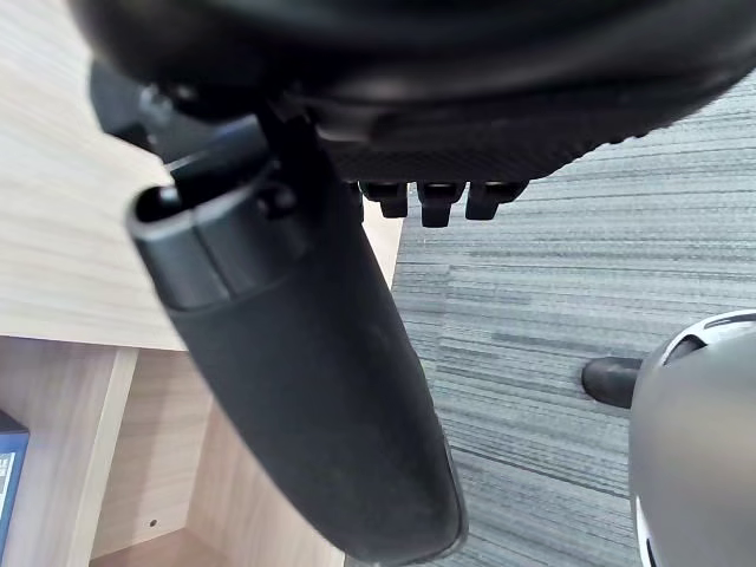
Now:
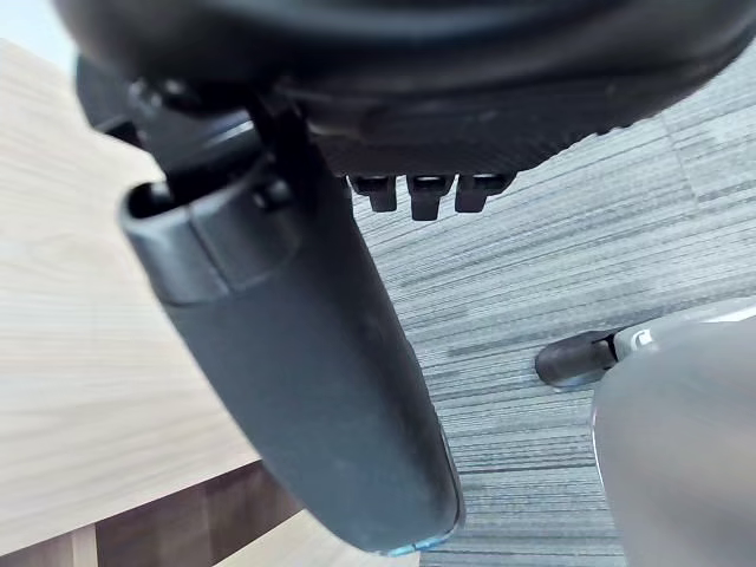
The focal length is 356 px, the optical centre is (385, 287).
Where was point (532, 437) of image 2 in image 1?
[548, 443]
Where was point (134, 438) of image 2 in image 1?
hidden
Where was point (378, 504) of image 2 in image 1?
moved
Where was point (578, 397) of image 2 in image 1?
[612, 422]
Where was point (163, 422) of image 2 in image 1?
hidden
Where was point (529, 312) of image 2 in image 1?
[596, 324]
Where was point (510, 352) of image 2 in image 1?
[560, 355]
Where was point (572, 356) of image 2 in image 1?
[627, 377]
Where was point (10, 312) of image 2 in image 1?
hidden
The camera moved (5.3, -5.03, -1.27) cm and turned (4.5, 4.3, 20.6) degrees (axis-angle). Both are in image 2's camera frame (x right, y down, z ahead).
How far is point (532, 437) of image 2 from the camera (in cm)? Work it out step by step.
Match in image 1: (548, 443)
Lens distortion: small
Without the rotation = (548, 443) rotated by (-4.5, -4.3, -20.6) degrees = (570, 407)
Disparity in x = 570 − 532 = 38 px
Pixels from centre = 570 − 385 = 185 px
Depth = (focal length × move right − pixels from centre × move ahead) ÷ disparity = (356 × 5.3 − 185 × (-1.27)) ÷ 38 = (1886.8 − (-234.95)) ÷ 38 = 2121.75 ÷ 38 = 55.8 cm
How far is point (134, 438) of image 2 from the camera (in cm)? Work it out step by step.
Match in image 1: hidden, so can't triangulate
Estimated depth ≈ 33.4 cm
